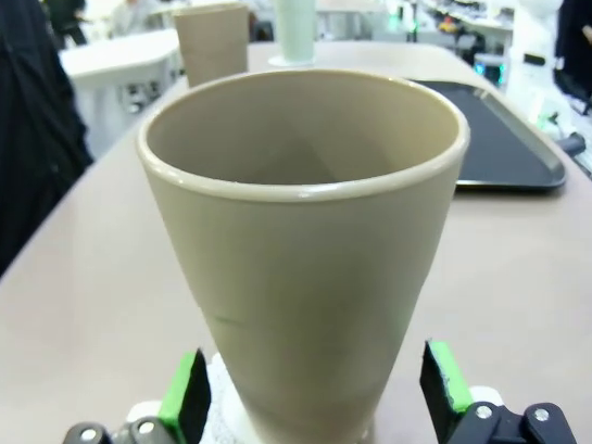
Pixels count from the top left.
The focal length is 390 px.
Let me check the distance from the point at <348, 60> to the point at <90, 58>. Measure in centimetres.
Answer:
98.1cm.
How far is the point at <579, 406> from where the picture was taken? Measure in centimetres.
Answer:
17.2cm.
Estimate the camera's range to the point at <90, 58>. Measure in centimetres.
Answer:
121.2cm.
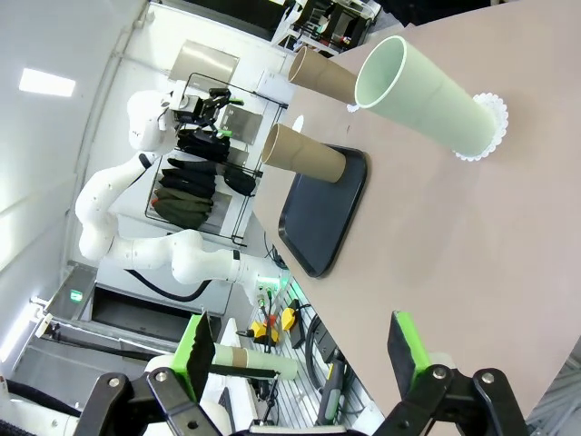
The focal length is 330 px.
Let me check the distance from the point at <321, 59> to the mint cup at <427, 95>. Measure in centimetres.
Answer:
39.5cm.
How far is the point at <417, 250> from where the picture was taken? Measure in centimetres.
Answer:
41.4cm.
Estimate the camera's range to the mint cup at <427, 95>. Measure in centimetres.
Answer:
28.4cm.
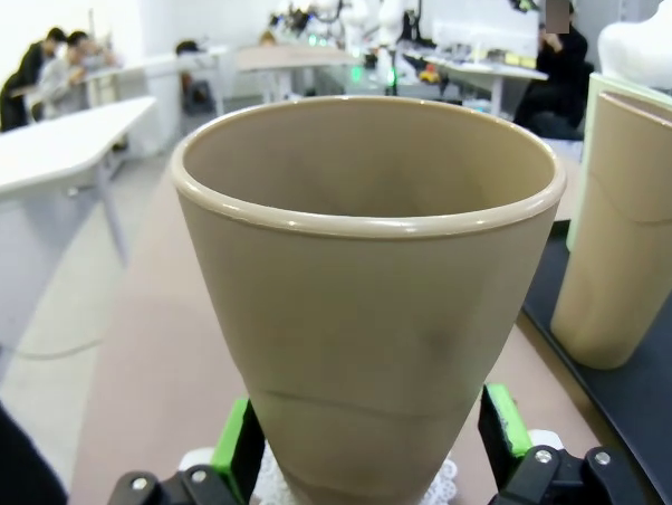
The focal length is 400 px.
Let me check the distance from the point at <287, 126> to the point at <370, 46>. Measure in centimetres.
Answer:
234.2cm.
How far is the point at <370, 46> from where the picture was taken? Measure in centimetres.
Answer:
214.1cm.
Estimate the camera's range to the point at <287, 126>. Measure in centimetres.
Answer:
11.0cm.
